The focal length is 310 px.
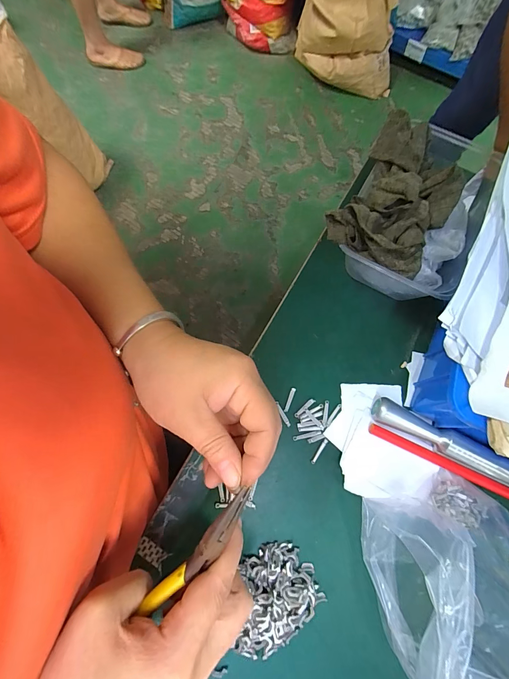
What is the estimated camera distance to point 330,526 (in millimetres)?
257

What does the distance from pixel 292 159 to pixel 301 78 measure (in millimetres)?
408

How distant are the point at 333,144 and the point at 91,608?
1.56 m

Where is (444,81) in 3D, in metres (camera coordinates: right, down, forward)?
(0.793, -1.076, 1.307)

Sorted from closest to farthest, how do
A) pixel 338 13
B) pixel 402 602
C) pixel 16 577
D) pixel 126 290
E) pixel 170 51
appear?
pixel 16 577
pixel 126 290
pixel 402 602
pixel 338 13
pixel 170 51

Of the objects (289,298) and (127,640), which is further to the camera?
(289,298)

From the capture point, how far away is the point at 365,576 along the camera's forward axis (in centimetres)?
24.5

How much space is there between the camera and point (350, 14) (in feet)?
3.62

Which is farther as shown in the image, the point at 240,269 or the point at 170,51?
the point at 170,51

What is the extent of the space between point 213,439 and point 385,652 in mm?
222

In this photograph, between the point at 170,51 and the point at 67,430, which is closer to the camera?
the point at 67,430

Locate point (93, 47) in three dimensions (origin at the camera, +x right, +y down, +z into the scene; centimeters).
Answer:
(-71.3, -129.5, 138.6)

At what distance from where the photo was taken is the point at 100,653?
0.15 m

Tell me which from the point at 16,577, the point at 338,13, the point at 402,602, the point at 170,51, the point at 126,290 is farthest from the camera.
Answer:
the point at 170,51

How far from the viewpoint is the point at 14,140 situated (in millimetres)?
181

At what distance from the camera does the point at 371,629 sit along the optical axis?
24.0 cm

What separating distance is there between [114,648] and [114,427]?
0.10 m

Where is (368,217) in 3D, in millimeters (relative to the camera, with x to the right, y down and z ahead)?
(91, -98, 251)

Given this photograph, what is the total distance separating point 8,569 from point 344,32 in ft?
5.47

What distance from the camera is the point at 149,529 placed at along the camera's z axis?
0.836 ft

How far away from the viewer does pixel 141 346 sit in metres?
0.19

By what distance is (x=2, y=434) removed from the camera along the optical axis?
0.432ft

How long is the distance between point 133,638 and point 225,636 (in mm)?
53
